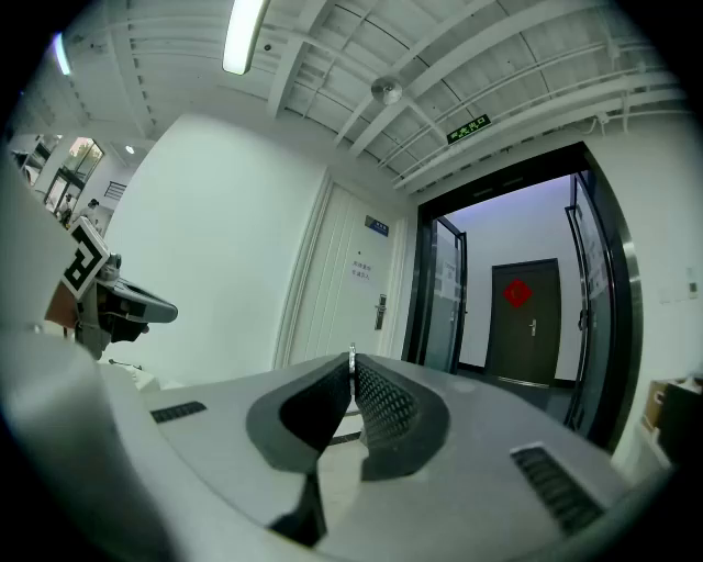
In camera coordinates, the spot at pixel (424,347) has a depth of 1.449 metres.
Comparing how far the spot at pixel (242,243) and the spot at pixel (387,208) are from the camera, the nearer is the spot at pixel (242,243).
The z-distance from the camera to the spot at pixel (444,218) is 1.852 metres.
